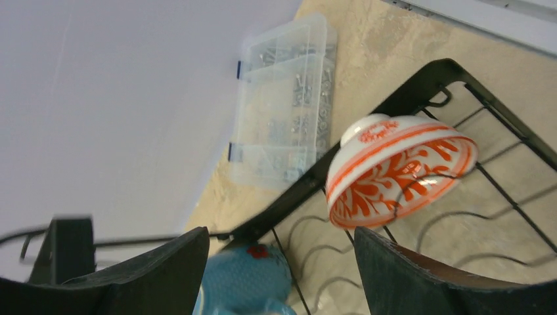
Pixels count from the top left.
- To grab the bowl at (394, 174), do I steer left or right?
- right
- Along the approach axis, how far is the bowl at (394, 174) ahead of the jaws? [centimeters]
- 9.4 centimeters
